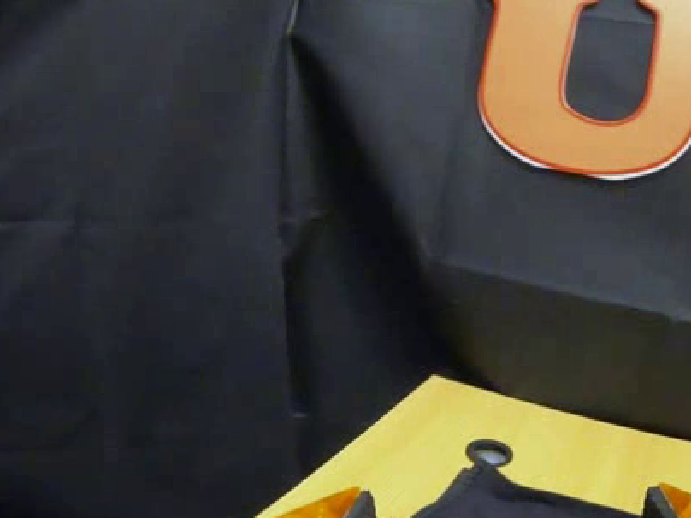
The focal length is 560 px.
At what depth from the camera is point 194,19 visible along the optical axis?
0.647 m

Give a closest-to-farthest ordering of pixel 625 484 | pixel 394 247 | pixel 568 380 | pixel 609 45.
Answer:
pixel 625 484, pixel 609 45, pixel 568 380, pixel 394 247

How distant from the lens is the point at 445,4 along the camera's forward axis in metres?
0.632

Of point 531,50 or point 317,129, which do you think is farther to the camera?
point 317,129

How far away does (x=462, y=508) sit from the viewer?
16.31 inches

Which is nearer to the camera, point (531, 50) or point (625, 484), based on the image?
point (625, 484)

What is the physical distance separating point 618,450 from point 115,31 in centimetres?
83.9

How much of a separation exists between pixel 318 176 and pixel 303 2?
11.12 inches

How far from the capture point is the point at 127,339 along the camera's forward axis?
0.695 metres

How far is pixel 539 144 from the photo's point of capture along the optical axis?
589mm

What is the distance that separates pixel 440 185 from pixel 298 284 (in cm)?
26.6

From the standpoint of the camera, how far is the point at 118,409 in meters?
0.700

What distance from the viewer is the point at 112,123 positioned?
639 millimetres

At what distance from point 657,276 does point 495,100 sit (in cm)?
30.5

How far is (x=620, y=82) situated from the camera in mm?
528

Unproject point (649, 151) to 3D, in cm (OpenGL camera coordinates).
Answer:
(32.1, 14.0, -51.7)

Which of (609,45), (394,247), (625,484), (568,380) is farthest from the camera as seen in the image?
(394,247)

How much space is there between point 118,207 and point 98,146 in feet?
0.302

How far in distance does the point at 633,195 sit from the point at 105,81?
26.00 inches

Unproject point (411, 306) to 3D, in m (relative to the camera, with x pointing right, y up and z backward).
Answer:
(0.087, -0.073, -0.726)

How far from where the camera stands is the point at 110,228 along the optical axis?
664 mm

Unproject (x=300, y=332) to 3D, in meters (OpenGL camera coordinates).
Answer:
(-0.070, -0.121, -0.808)

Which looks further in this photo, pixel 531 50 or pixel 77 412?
pixel 77 412
